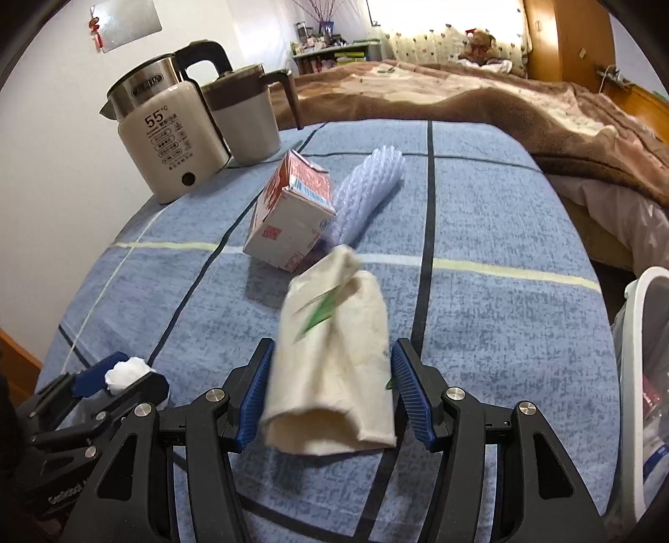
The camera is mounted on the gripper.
<question>What's the minimum gripper opening that fits around the cream paper bag? In inches, please. Number only.</question>
<answer>1.9</answer>
<question>For the cream paper bag and the carton, which is farther from the camera?</question>
<answer>carton</answer>
